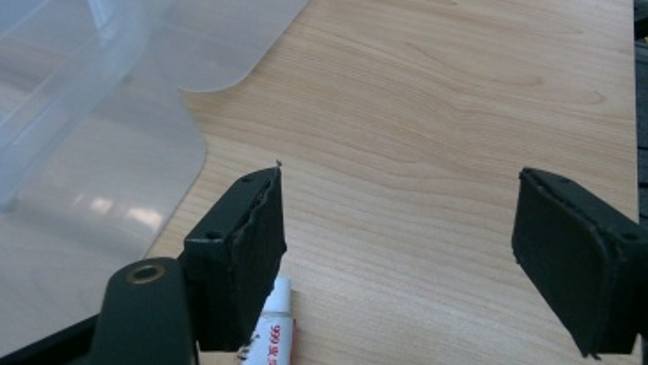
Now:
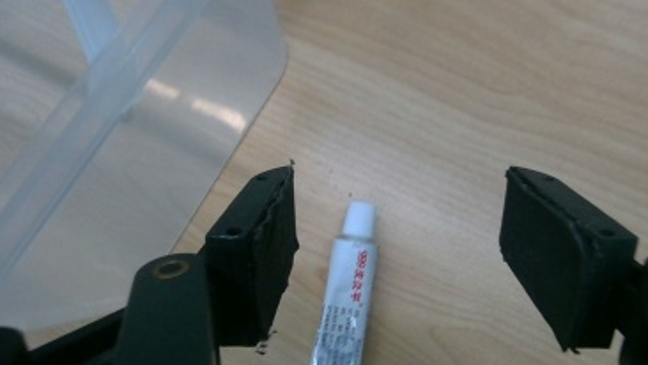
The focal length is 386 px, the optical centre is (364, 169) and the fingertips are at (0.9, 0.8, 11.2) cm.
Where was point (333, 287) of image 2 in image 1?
out of view
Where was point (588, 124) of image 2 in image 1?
[487, 180]
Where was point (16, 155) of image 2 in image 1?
out of view
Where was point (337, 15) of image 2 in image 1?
[251, 112]
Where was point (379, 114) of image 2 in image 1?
[294, 193]
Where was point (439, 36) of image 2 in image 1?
[345, 120]
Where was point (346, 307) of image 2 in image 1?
out of view
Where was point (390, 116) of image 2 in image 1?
[304, 194]
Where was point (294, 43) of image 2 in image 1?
[213, 140]
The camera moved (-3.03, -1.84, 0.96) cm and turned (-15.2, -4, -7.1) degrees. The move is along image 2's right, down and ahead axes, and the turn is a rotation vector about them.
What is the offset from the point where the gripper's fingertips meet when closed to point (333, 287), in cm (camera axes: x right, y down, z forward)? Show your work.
Same point in image 1: out of view, so can't triangulate
Depth by eye ≈ 16.2 cm
Right of the camera = (x - centre x) · depth / focal length = (333 - 364) · 16.2 / 386 = -1.3 cm
Down from the camera = (y - centre y) · depth / focal length = (287 - 169) · 16.2 / 386 = 5.0 cm
From the fingertips = (right, down, depth) - fingertips = (-1.3, 5.0, 16.2) - (0.9, 0.8, 11.2) = (-2.2, 4.2, 5.0) cm
Between the fingers? no
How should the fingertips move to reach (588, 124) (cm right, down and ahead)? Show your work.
Same point in image 1: (487, 180)
Lens distortion: small
With the camera's turn undone = (487, 180) rotated by (15.2, 4, 7.1) degrees = (525, 93)
Disparity in x = 525 - 588 = -63 px
Pixels from centre = 525 - 364 = 161 px
Depth = (focal length · move right - pixels from centre · move ahead) / disparity = (386 · (-3.03) - 161 · 0.96) / (-63) = (-1169.58 - 154.56) / (-63) = -1324.14 / (-63) = 21.0 cm
Right of the camera = (x - centre x) · depth / focal length = (588 - 364) · 21.0 / 386 = 12.2 cm
Down from the camera = (y - centre y) · depth / focal length = (124 - 169) · 21.0 / 386 = -2.4 cm
From the fingertips = (right, down, depth) - fingertips = (12.2, -2.4, 21.0) - (0.9, 0.8, 11.2) = (11.3, -3.2, 9.8) cm
Between the fingers? no
